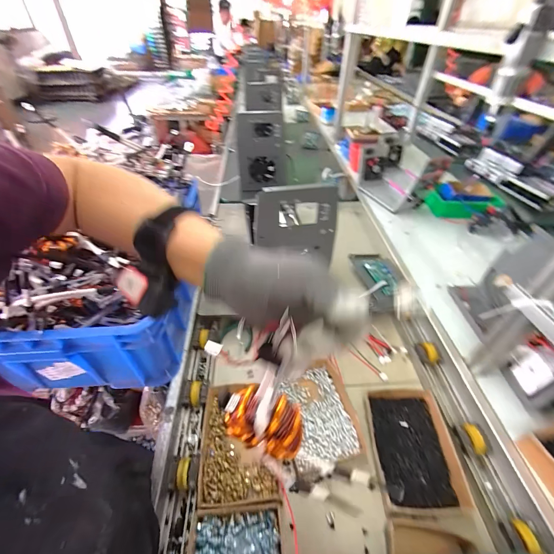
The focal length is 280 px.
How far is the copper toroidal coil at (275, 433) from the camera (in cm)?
31.4
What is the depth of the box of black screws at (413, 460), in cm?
55.5
